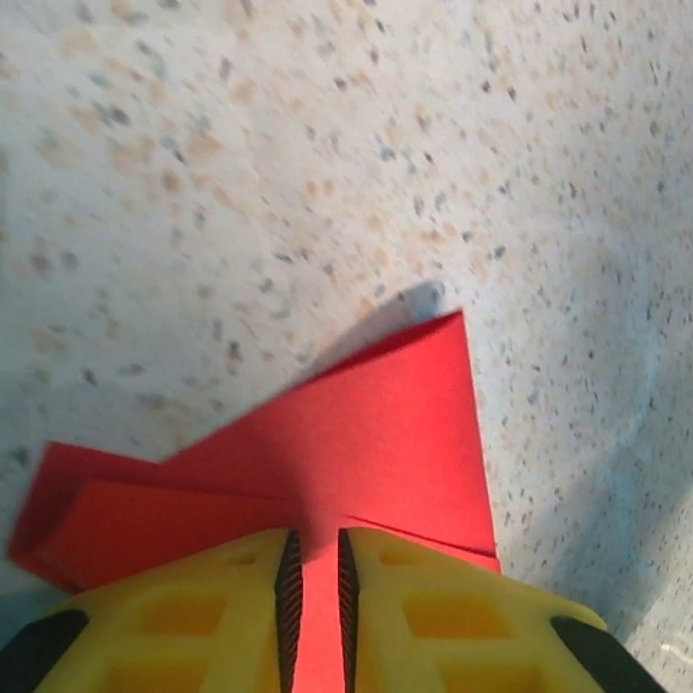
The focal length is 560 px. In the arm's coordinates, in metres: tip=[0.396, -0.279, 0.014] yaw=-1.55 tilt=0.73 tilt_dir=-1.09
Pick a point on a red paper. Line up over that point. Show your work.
Red paper: at (371, 443)
Where the gripper would land: (303, 543)
Gap right in the picture ≈ 0.014 m
Gap up in the picture ≈ 0.015 m
Picture right, in the arm's axes = (cos(yaw), sin(yaw)) = (cos(-1.55), sin(-1.55)) = (0.021, -1.000)
Picture up, in the arm's axes = (-sin(yaw), cos(yaw)) = (1.000, 0.021)
Move = gap right · picture right + gap up · picture up = 0.014 · (0.021, -1.000) + 0.015 · (1.000, 0.021) = (0.015, -0.014) m
Goal = tip + move = (0.396, -0.279) + (0.015, -0.014) = (0.411, -0.293) m
Length of the move = √(0.015² + (-0.014)²) = 0.021 m
Lined up already (within 0.02 m)? 0.021 ≥ 0.02, so no
